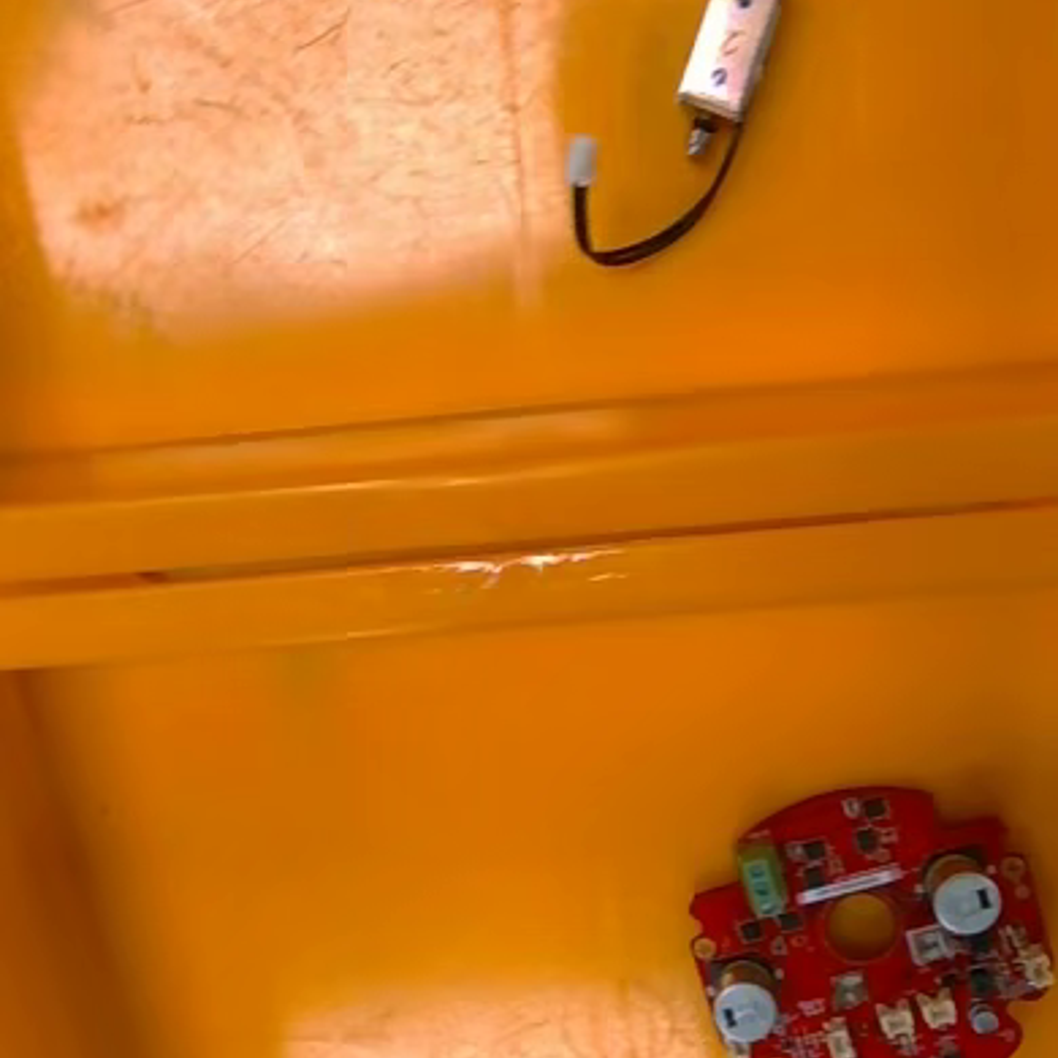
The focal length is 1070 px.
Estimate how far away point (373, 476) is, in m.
0.20
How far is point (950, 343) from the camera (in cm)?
24.9
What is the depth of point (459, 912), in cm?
29.9
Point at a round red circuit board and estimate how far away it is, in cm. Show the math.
Location: (956, 929)
Endpoints: (703, 983), (1039, 911)
Span in pixels = sqrt((1039 - 703)**2 + (983 - 911)**2) = 344 px
Actual span ~ 9.1 cm
Distance = focal length * actual span / span in pixels = 1070 * 9.1 / 344 = 28.3 cm
